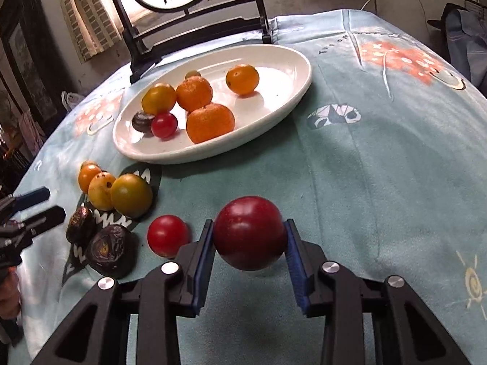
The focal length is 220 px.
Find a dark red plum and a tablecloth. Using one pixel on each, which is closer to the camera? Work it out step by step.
Dark red plum: pixel (250, 233), depth ≈ 9.5 cm
Tablecloth: pixel (399, 169), depth ≈ 13.0 cm
Comparison: 9.5 < 13.0
Closer to the camera: dark red plum
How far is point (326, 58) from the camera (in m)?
0.273
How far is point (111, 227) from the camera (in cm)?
15.2
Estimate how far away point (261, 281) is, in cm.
12.1
